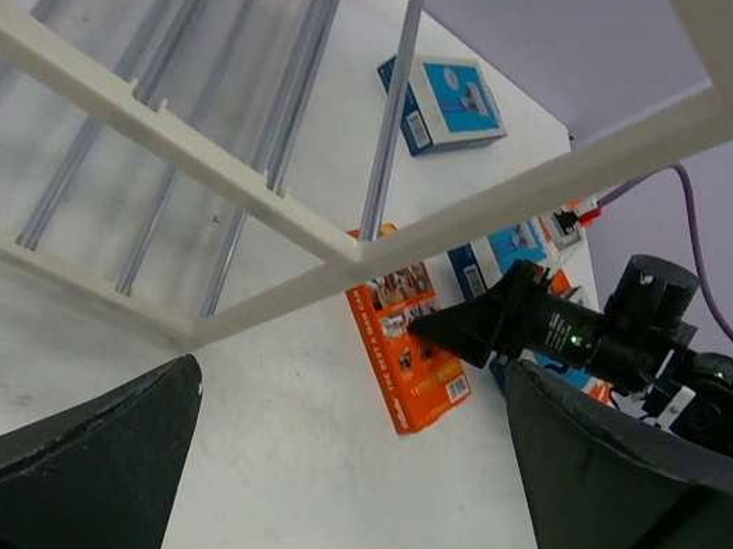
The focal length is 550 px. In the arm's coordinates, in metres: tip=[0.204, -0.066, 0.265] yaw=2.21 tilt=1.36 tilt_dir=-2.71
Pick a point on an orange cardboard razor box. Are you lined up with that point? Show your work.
Orange cardboard razor box: at (421, 378)
Where the gripper would land if lowered straight down: (64, 448)
Offset right in the picture ≈ 0.287 m
Offset up in the picture ≈ 0.092 m
Picture right, in the arm's axes = (cos(yaw), sin(yaw)) = (cos(2.21), sin(2.21)) = (-0.597, 0.803)
Picture up, in the arm's axes = (-sin(yaw), cos(yaw)) = (-0.803, -0.597)
Move = offset right × picture right + offset up × picture up = 0.287 × (-0.597, 0.803) + 0.092 × (-0.803, -0.597) = (-0.245, 0.176) m
Target = tip + move = (0.204, -0.066) + (-0.245, 0.176) = (-0.041, 0.110) m
Distance to move = √((-0.245)² + 0.176²) = 0.302 m
Lined up (within 0.02 m)? 0.302 ≥ 0.02, so no
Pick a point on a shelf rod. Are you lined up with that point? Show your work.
Shelf rod: at (200, 111)
Where the gripper would land if lowered straight down: (64, 448)
Offset right in the picture ≈ 0.042 m
Offset up in the picture ≈ 0.266 m
Picture right, in the arm's axes = (cos(yaw), sin(yaw)) = (cos(2.21), sin(2.21)) = (-0.597, 0.803)
Picture up, in the arm's axes = (-sin(yaw), cos(yaw)) = (-0.803, -0.597)
Move = offset right × picture right + offset up × picture up = 0.042 × (-0.597, 0.803) + 0.266 × (-0.803, -0.597) = (-0.239, -0.125) m
Target = tip + move = (0.204, -0.066) + (-0.239, -0.125) = (-0.035, -0.191) m
Distance to move = √((-0.239)² + (-0.125)²) = 0.270 m
Lined up (within 0.02 m)? 0.270 ≥ 0.02, so no
